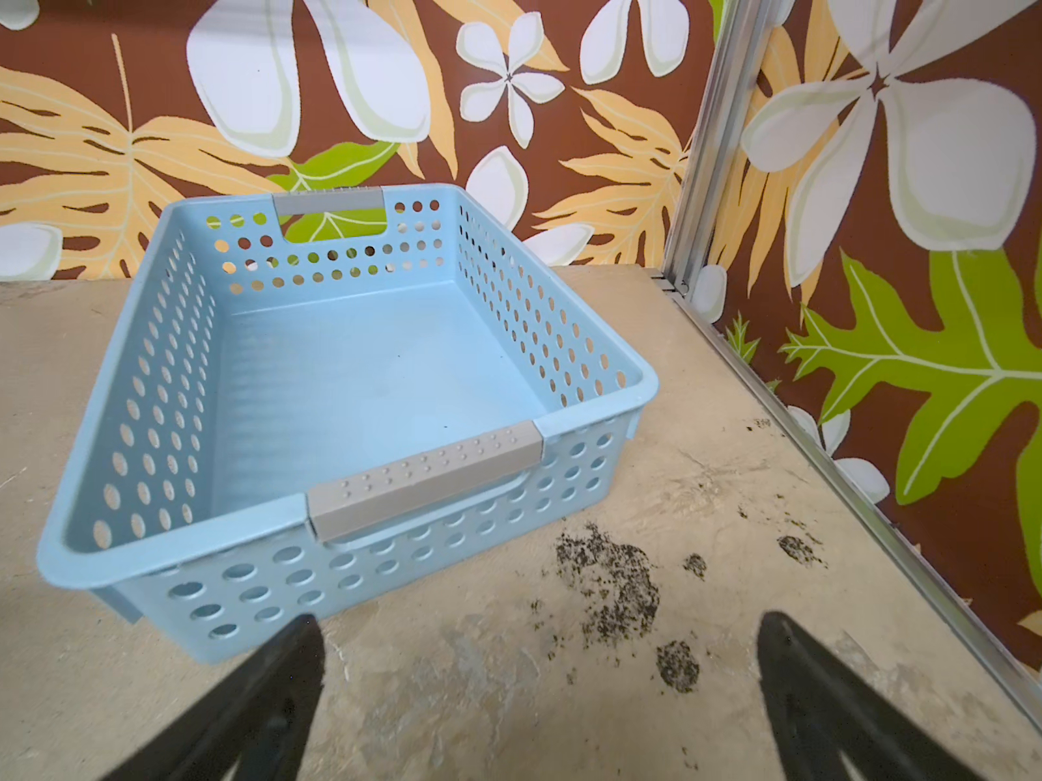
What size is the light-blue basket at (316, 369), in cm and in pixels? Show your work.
Physical size: about 32.7 cm
Edges: (240, 652), (463, 191)
Size in the image = sqrt((463 - 240)^2 + (652 - 191)^2) = 512 px
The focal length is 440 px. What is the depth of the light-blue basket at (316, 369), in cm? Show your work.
Depth = focal length * physical size / size in the image = 440 * 32.7 / 512 = 28.1 cm
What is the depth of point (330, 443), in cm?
25.8
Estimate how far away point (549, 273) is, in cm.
26.5
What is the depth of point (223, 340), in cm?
32.2
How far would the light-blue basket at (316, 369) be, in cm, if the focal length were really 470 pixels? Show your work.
Depth = focal length * physical size / size in the image = 470 * 32.7 / 512 = 30.0 cm
